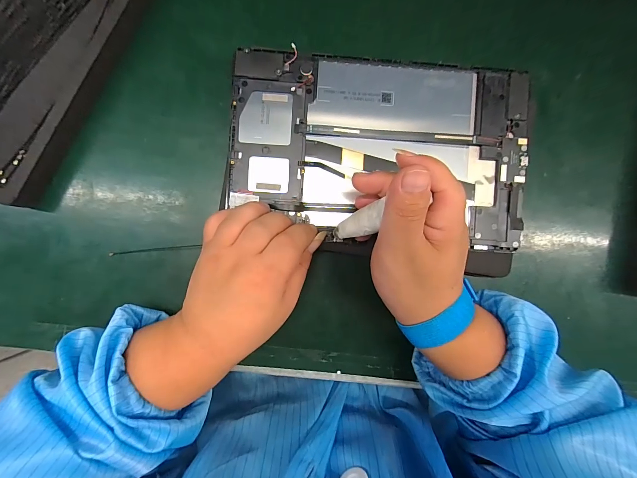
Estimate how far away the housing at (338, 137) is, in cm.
23.6
